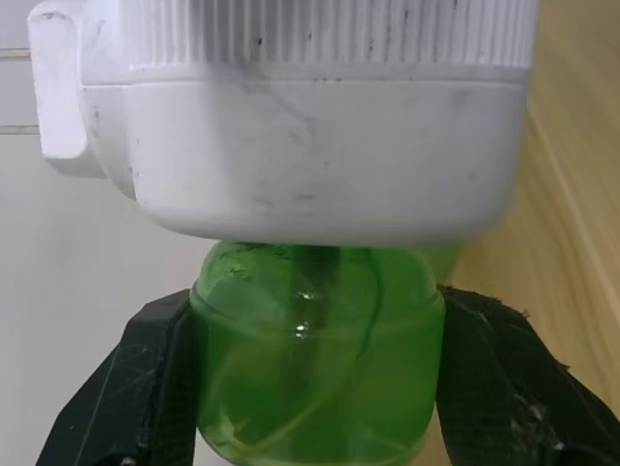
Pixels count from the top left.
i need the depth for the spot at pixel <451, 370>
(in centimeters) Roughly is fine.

Roughly 8 cm.

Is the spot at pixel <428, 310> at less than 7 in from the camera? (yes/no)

Yes.

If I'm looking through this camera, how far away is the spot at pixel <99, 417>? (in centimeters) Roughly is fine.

Roughly 6 cm.

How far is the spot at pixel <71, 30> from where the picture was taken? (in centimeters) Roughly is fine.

Roughly 7 cm.

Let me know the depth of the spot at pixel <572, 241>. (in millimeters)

Roughly 260 mm.

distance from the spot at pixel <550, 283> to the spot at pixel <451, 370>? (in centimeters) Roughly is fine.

Roughly 19 cm.

